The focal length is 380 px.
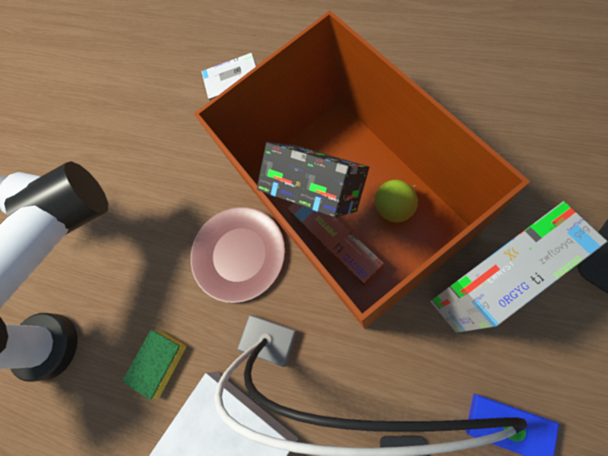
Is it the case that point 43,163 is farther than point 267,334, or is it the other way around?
point 43,163

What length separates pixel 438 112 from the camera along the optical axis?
0.507 m

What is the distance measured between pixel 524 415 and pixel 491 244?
263 millimetres

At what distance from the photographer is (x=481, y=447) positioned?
0.568m

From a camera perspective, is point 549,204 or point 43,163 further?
point 43,163

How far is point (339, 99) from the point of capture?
775 mm

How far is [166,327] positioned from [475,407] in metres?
0.533

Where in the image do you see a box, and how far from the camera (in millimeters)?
(518, 270), 431 millimeters

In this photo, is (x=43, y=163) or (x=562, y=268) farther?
(x=43, y=163)

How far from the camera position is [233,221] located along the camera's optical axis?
73.2cm

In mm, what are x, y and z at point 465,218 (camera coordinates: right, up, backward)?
(278, 16, -655)

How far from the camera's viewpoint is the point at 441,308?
604 mm

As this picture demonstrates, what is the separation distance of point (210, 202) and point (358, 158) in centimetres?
30.5

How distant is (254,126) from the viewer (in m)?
0.668

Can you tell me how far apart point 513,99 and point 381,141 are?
0.852 feet

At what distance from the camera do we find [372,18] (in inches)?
32.75

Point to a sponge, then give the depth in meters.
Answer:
(154, 364), 0.654 meters

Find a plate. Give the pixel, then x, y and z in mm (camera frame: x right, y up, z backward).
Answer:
[237,254], at (-125, -51, -717)

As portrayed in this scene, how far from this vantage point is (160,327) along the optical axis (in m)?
0.705

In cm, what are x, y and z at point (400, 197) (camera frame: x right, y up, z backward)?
(15.9, 5.0, -62.4)
